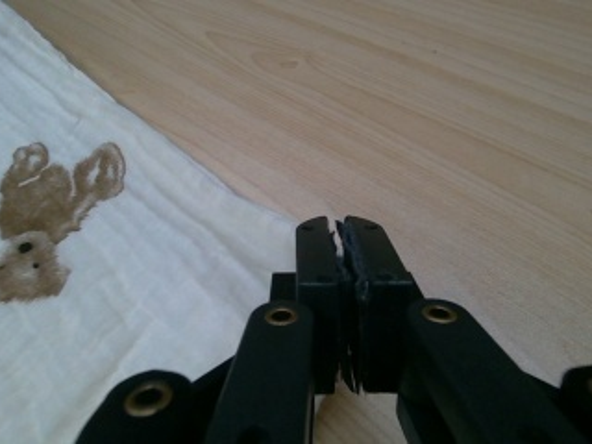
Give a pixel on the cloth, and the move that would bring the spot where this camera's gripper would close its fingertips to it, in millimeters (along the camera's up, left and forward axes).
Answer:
[98,306], offset (-24, 82, 35)

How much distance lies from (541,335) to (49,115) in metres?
0.242

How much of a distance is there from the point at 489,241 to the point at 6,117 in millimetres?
242

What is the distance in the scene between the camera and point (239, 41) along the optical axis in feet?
0.768

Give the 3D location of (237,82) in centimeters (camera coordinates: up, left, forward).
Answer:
(7.4, 3.1, 21.3)

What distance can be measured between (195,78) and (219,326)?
141 mm

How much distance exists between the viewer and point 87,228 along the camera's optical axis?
16.7 cm

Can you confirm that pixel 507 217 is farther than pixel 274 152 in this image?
No

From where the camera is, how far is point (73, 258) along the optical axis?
0.159 meters

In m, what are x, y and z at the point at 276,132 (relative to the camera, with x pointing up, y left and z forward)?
(0.042, 0.009, 0.190)

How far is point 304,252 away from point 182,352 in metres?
0.072

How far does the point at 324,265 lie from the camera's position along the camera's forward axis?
0.268ft

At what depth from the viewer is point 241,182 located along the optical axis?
0.571 feet

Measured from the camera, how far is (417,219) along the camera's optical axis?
6.16 inches

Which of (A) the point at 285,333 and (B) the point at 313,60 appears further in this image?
(B) the point at 313,60

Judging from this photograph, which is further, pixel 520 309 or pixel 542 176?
pixel 542 176

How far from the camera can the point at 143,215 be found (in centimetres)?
16.8

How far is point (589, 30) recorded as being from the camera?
0.707ft
